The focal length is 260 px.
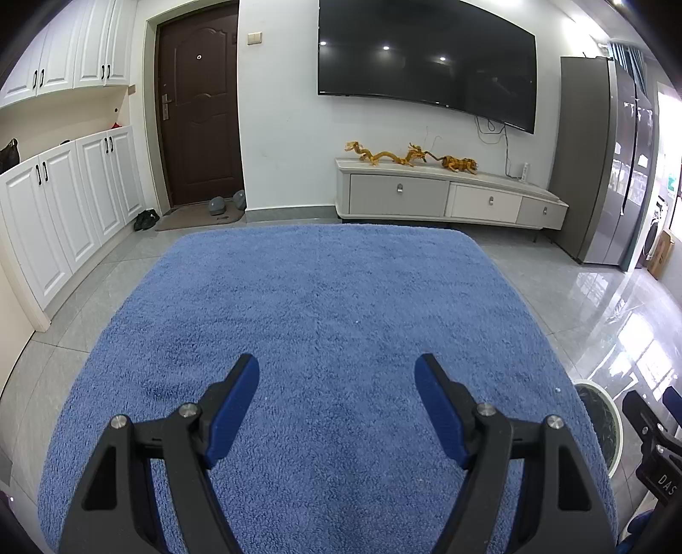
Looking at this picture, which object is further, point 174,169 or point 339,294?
point 174,169

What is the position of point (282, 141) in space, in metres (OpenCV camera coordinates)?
(-0.325, -0.868, 1.364)

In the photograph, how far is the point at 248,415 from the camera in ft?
0.61

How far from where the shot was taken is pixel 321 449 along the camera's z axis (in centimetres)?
16.7

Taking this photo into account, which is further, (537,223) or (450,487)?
(537,223)

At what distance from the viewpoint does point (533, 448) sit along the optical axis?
0.176ft

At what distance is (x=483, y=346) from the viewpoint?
24.5 centimetres

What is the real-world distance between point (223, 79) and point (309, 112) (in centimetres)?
101.1

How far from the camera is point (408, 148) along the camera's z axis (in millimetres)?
1425

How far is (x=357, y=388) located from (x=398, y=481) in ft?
0.29

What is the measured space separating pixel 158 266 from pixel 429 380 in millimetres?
445

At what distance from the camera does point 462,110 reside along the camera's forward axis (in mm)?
1218

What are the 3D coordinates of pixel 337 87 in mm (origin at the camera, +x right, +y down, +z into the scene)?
(2, -1096, 1130)

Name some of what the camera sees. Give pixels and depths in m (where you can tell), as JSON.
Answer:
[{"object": "blue fleece cover", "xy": [323, 298], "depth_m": 0.310}, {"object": "bin", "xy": [614, 421]}]

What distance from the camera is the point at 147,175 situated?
1.65 m

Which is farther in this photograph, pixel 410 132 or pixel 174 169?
pixel 174 169

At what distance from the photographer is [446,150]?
56.41 inches

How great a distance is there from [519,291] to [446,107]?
1153 mm
